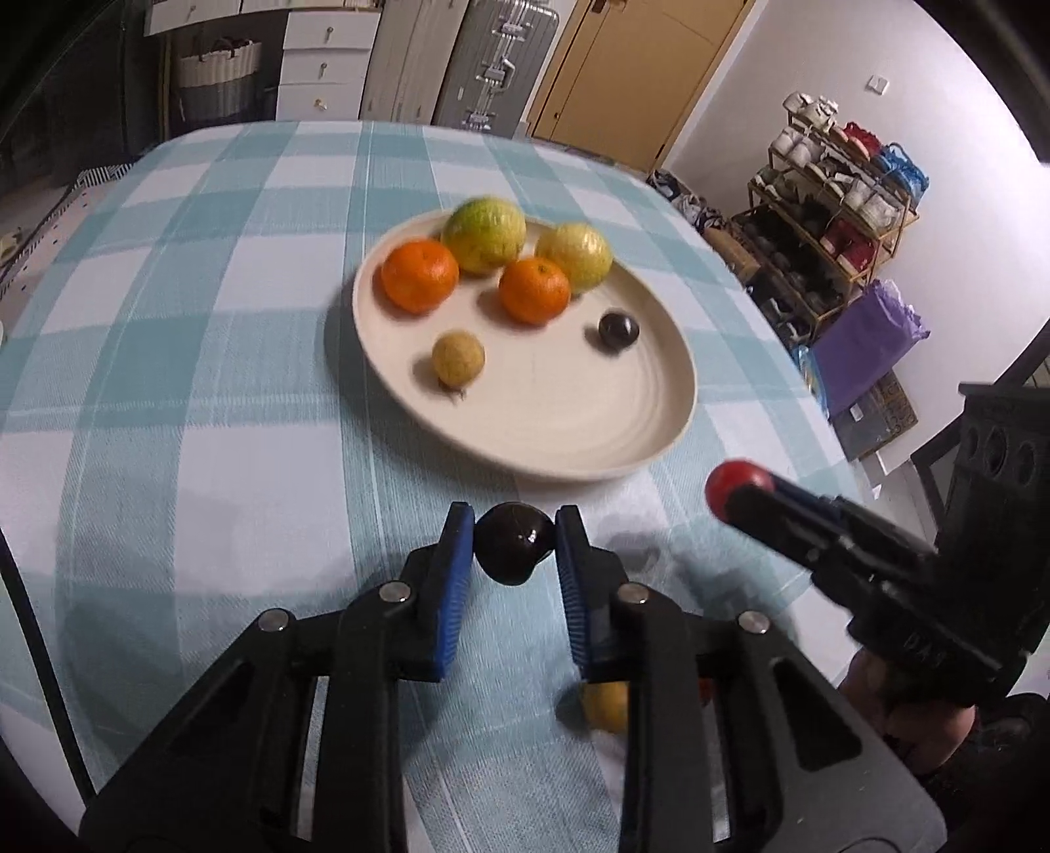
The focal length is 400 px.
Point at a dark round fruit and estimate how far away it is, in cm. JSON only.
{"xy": [514, 542], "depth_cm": 12.3}
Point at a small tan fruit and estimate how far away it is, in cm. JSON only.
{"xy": [459, 357], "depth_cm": 19.3}
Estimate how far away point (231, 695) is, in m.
0.046
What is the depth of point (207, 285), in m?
0.195
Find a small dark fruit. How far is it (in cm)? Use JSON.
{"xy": [619, 329], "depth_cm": 25.6}
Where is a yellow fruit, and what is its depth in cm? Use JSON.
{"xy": [604, 706], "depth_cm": 12.4}
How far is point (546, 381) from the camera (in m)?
0.234
